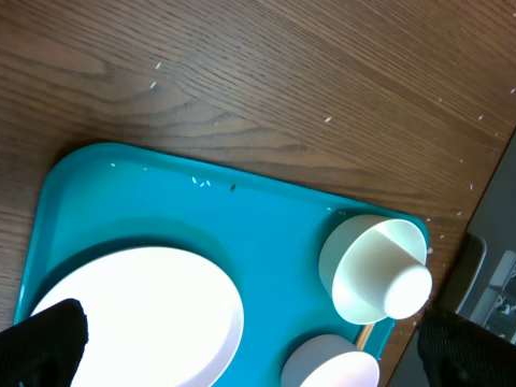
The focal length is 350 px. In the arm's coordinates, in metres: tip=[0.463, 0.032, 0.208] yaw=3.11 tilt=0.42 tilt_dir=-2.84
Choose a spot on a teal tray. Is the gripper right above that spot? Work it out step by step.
Teal tray: at (129, 197)
Going straight down, the gripper lands at: (151, 161)
Gap right in the picture ≈ -0.019 m
Gap up in the picture ≈ -0.030 m
Picture right, in the arm's axes = (cos(yaw), sin(yaw)) = (cos(3.11), sin(3.11)) = (-1.000, 0.032)
Picture up, in the arm's axes = (-sin(yaw), cos(yaw)) = (-0.032, -1.000)
Move = gap right × picture right + gap up × picture up = -0.019 × (-1.000, 0.032) + (-0.030) × (-0.032, -1.000) = (0.020, 0.029) m
New position = tip + move = (0.463, 0.032) + (0.020, 0.029) = (0.483, 0.061) m
Length of the move = √(0.020² + 0.029²) = 0.035 m
Lined up (within 0.02 m)? 0.035 ≥ 0.02, so no
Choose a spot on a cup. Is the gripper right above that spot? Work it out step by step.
Cup: at (375, 275)
Going straight down, the gripper lands at: (151, 161)
Gap right in the picture ≈ 0.181 m
Gap up in the picture ≈ -0.107 m
Picture right, in the arm's axes = (cos(yaw), sin(yaw)) = (cos(3.11), sin(3.11)) = (-1.000, 0.032)
Picture up, in the arm's axes = (-sin(yaw), cos(yaw)) = (-0.032, -1.000)
Move = gap right × picture right + gap up × picture up = 0.181 × (-1.000, 0.032) + (-0.107) × (-0.032, -1.000) = (-0.178, 0.113) m
New position = tip + move = (0.463, 0.032) + (-0.178, 0.113) = (0.285, 0.145) m
Length of the move = √((-0.178)² + 0.113²) = 0.211 m
Lined up (within 0.02 m)? 0.211 ≥ 0.02, so no
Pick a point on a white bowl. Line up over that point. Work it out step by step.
White bowl: at (328, 363)
Going straight down, the gripper lands at: (151, 161)
Gap right in the picture ≈ 0.158 m
Gap up in the picture ≈ -0.222 m
Picture right, in the arm's axes = (cos(yaw), sin(yaw)) = (cos(3.11), sin(3.11)) = (-1.000, 0.032)
Picture up, in the arm's axes = (-sin(yaw), cos(yaw)) = (-0.032, -1.000)
Move = gap right × picture right + gap up × picture up = 0.158 × (-1.000, 0.032) + (-0.222) × (-0.032, -1.000) = (-0.151, 0.227) m
New position = tip + move = (0.463, 0.032) + (-0.151, 0.227) = (0.312, 0.259) m
Length of the move = √((-0.151)² + 0.227²) = 0.273 m
Already lined up (within 0.02 m)? 0.273 ≥ 0.02, so no
